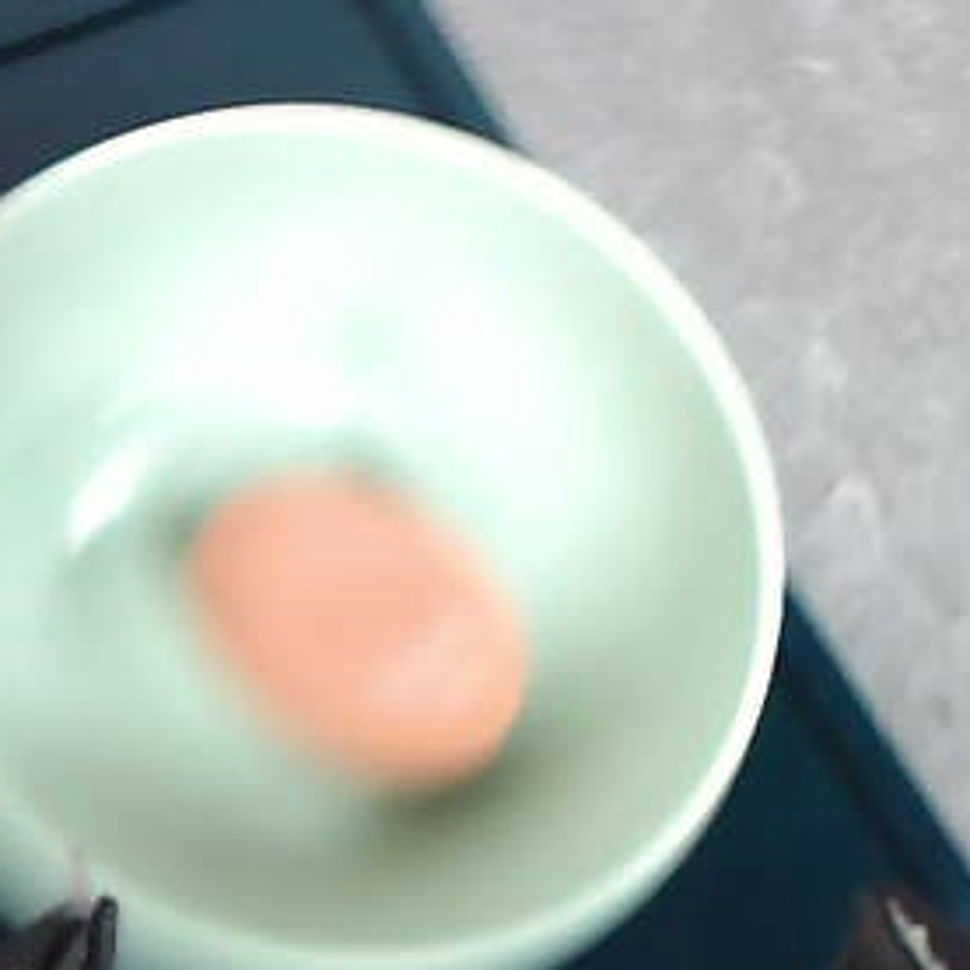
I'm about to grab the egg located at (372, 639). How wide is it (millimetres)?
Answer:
46
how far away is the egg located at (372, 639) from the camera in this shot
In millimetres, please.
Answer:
276
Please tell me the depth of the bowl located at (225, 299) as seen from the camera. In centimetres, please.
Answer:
27.1
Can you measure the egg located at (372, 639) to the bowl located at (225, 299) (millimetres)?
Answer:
63
